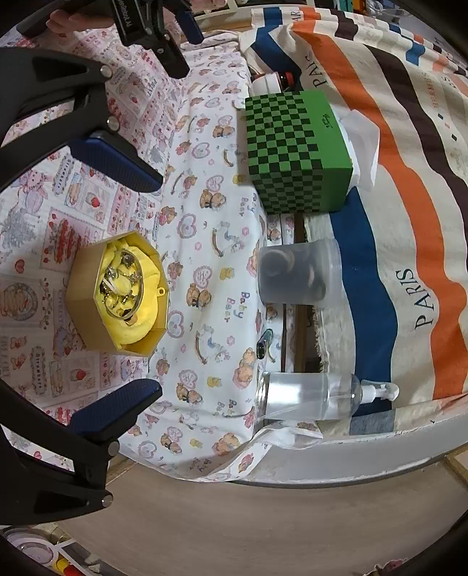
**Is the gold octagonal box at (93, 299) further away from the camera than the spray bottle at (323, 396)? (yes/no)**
no

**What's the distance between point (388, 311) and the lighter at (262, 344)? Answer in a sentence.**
The actual distance between point (388, 311) and the lighter at (262, 344) is close to 18.2 cm.

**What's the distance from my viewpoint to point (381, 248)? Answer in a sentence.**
In this image, the depth of point (381, 248) is roughly 27.8 cm.

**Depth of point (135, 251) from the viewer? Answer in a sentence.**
In this image, the depth of point (135, 251) is roughly 22.4 cm.

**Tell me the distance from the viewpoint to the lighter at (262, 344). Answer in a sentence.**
Looking through the camera, the lighter at (262, 344) is about 26.2 cm away.

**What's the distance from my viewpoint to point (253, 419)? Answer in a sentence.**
In this image, the depth of point (253, 419) is roughly 23.9 cm.

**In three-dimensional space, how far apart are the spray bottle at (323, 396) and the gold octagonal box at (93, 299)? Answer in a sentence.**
A string stretched from the spray bottle at (323, 396) to the gold octagonal box at (93, 299) would measure 29.1 cm.

